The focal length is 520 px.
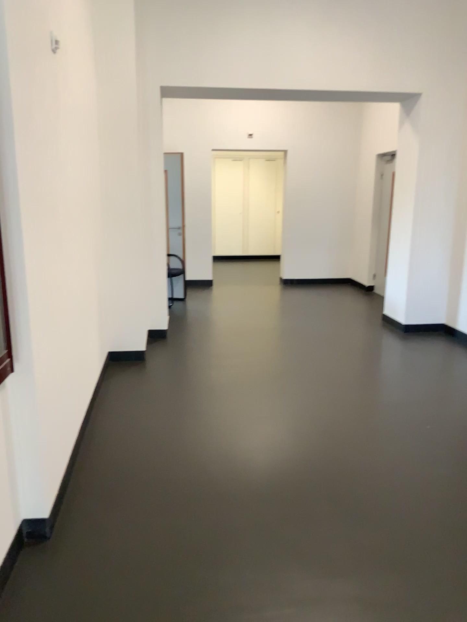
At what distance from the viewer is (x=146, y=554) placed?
2145 millimetres

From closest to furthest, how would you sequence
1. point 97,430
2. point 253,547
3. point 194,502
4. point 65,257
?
point 253,547, point 194,502, point 65,257, point 97,430

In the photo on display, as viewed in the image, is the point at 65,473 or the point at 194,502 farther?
the point at 65,473

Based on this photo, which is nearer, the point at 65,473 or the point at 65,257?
the point at 65,473

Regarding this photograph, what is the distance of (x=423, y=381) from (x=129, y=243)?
2.67 metres

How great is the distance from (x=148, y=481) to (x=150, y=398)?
1.10m

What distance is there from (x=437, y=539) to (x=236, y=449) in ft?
3.85

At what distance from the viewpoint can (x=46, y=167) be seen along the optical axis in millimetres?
2375

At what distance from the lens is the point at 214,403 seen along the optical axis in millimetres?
3660

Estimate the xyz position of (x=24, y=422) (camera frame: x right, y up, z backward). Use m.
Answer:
(-0.86, -0.47, -2.12)

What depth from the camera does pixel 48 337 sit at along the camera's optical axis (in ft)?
7.77

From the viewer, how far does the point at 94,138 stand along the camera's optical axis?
4.03 meters

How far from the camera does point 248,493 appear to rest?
2576mm

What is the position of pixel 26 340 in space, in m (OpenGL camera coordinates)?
(-0.83, -0.12, -2.06)

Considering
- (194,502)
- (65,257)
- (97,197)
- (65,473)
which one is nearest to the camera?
(194,502)

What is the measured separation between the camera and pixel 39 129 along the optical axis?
2.24 metres

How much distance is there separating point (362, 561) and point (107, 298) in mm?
2924

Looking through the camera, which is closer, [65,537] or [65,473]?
[65,537]

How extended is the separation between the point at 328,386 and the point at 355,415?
21.3 inches

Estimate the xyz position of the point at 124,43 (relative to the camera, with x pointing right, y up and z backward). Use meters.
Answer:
(-0.85, 2.06, -4.00)

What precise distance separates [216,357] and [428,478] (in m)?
2.33

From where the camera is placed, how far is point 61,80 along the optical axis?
2723 millimetres

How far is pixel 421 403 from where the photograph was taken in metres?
3.71
